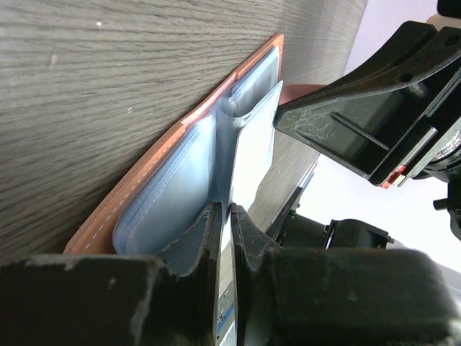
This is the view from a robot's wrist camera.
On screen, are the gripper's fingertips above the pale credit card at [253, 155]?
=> no
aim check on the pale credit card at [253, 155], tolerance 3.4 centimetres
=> yes
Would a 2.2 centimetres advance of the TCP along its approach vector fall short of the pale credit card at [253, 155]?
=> yes
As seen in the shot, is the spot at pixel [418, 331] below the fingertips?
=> yes
